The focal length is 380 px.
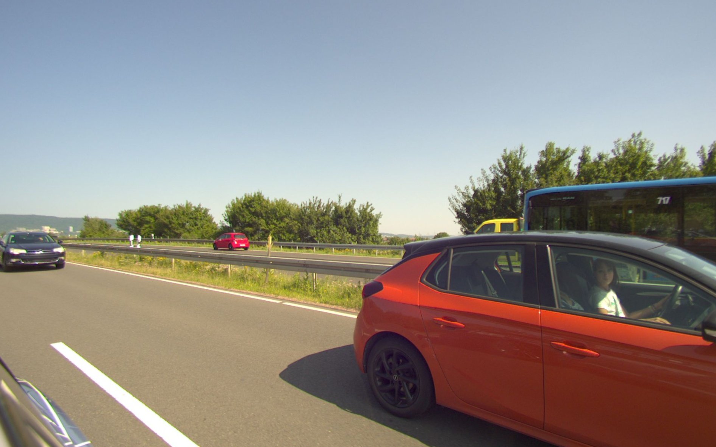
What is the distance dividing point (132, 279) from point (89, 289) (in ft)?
7.21

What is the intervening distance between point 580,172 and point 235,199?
3541 centimetres

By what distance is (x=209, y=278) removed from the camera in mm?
12480

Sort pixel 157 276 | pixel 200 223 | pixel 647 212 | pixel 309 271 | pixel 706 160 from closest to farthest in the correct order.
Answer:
pixel 309 271 < pixel 647 212 < pixel 157 276 < pixel 706 160 < pixel 200 223

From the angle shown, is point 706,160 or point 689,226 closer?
point 689,226

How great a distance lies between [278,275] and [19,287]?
7.01 metres

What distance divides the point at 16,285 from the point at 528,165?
25.3 m

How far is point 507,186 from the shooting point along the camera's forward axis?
2384 cm

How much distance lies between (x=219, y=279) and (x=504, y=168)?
64.7 feet

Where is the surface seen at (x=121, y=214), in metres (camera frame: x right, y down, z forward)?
(-39.45, -1.52, 62.35)

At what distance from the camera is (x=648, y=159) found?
21913 millimetres

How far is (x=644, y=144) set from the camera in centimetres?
2222

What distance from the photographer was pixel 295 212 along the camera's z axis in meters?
36.7

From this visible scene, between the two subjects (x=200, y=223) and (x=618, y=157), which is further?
(x=200, y=223)

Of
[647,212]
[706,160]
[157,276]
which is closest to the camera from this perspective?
[647,212]

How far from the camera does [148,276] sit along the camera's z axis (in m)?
13.2

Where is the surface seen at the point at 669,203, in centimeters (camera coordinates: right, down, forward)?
(914, -58, 1124)

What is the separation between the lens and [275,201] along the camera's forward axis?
3939cm

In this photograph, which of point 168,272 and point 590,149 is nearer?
point 168,272

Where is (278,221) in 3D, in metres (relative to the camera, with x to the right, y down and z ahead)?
(-8.39, -0.20, 39.72)

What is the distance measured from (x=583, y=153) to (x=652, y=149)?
353 cm

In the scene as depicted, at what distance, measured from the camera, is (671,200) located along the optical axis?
9753 millimetres

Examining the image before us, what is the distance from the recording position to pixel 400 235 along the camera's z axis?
3.91 m
